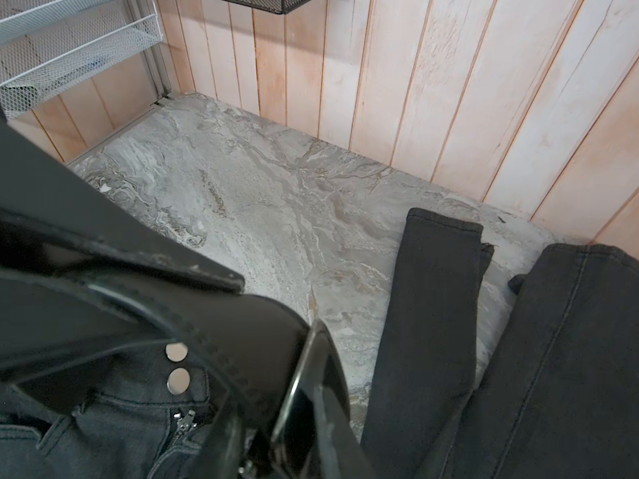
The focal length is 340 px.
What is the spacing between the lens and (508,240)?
1.640 ft

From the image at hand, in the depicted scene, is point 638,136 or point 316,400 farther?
point 638,136

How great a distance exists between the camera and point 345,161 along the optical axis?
603 millimetres

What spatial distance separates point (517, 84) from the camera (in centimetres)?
42.8

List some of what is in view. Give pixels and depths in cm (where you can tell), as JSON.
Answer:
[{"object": "metal buckle", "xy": [303, 379], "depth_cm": 8.9}, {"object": "black belt", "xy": [236, 332]}]

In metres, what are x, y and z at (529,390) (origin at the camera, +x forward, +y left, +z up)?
(0.363, -0.200, -0.134)

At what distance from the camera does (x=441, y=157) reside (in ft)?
1.76

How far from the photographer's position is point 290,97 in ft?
2.04

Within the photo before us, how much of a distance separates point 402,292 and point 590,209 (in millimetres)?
263

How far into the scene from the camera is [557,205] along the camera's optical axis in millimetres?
492

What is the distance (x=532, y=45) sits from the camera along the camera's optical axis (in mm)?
397

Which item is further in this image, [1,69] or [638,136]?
[1,69]

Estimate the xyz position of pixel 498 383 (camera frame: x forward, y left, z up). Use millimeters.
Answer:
(368, -174, -131)

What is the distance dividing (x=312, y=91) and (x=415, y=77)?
183 mm

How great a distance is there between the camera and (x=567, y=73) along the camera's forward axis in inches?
15.62

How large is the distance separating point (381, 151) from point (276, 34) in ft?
0.85

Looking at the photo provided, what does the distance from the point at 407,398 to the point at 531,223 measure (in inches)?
12.27

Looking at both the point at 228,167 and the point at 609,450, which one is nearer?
the point at 609,450
